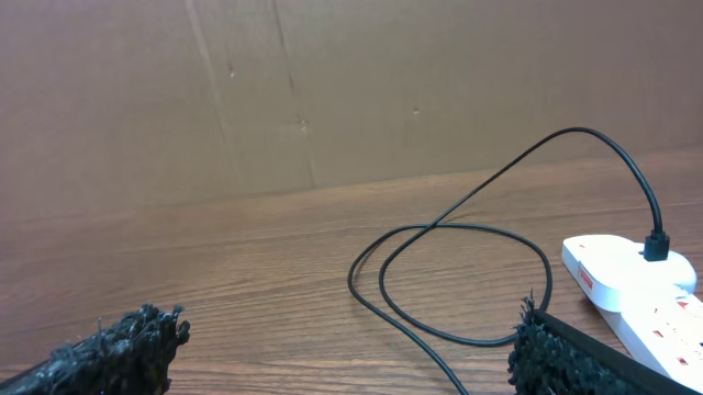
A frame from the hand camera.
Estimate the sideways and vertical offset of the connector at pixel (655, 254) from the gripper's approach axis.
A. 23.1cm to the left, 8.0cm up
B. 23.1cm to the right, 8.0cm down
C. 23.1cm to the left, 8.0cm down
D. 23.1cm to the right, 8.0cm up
B.
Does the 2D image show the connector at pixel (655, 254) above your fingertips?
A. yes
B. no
A.
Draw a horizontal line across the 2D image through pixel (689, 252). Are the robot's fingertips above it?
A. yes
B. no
B.
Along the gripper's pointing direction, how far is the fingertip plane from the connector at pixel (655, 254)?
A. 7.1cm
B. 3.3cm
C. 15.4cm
C.
